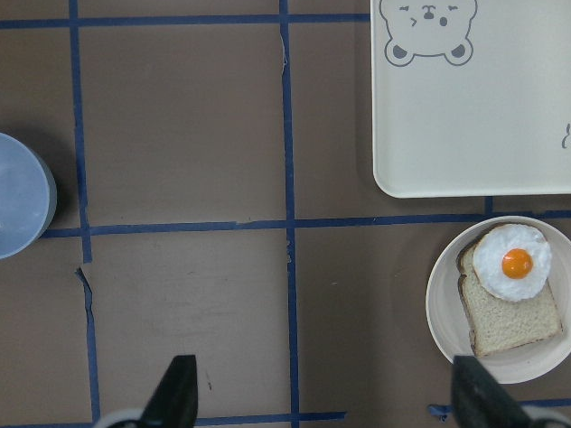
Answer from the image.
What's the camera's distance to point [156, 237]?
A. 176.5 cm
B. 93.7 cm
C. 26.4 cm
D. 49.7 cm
D
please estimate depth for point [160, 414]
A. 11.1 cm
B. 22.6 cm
A
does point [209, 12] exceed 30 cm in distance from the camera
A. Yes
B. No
A
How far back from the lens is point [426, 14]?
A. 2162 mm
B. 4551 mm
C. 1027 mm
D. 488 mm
D
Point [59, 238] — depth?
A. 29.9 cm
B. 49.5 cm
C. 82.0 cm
B
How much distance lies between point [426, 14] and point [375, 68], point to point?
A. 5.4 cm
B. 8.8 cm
B
